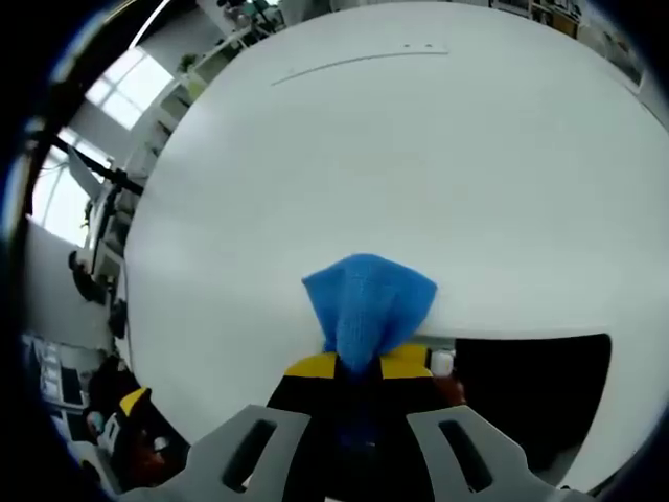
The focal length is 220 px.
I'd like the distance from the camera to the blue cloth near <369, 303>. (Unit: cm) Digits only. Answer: 10.0
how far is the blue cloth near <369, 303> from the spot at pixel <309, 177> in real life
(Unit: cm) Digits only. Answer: 13.5
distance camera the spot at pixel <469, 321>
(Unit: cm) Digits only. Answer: 11.8
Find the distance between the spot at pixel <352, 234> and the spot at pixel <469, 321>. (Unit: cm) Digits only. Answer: 10.0
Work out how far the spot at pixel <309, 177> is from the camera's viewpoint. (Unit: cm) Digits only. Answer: 18.7
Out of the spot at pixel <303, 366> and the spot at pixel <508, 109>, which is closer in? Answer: spot at pixel <303, 366>
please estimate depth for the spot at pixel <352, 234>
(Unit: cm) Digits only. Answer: 15.9
